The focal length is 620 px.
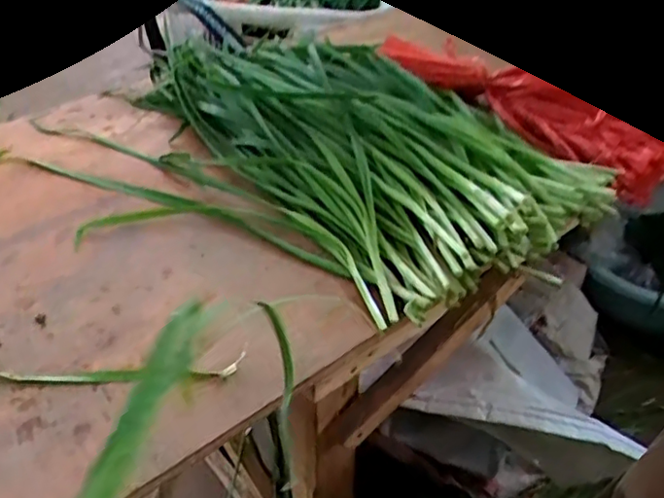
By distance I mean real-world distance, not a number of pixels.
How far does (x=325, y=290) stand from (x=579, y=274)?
1.663 ft

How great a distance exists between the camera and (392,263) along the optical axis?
45.5cm

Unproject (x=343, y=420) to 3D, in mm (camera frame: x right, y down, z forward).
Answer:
(10, 143, 517)

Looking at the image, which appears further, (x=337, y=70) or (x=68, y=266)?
(x=337, y=70)

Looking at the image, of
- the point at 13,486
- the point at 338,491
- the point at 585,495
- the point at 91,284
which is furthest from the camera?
the point at 585,495

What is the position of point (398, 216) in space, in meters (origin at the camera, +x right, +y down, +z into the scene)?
(0.050, -0.025, 0.470)

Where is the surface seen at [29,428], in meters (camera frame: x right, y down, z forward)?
(-0.184, 0.109, 0.378)

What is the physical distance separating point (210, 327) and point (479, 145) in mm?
244

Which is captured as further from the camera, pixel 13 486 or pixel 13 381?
pixel 13 381

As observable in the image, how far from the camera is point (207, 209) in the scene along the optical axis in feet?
1.692

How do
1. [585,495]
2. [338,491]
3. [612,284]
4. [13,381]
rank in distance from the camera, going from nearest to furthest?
[13,381], [338,491], [585,495], [612,284]

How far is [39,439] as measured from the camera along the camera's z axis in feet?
1.222

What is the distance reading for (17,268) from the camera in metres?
0.473

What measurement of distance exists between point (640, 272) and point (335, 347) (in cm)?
53.7

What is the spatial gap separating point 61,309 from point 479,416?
346 mm

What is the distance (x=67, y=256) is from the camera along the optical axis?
1.584ft

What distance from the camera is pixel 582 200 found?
1.440ft

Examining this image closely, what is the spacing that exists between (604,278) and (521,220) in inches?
19.65

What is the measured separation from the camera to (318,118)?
53.3 centimetres

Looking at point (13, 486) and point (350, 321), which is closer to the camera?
point (13, 486)

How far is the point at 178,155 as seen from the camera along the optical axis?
0.571 metres

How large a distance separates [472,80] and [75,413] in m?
0.468

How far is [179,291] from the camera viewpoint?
459 millimetres
